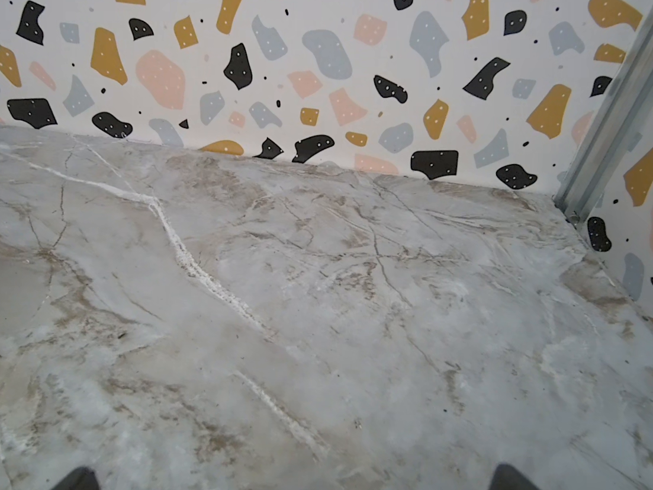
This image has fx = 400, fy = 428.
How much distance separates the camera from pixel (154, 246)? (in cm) ~31.1 centimetres
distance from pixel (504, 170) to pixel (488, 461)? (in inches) ~14.5 inches
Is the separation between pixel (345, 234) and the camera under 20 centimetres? no
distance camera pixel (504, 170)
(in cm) ~50.5 centimetres
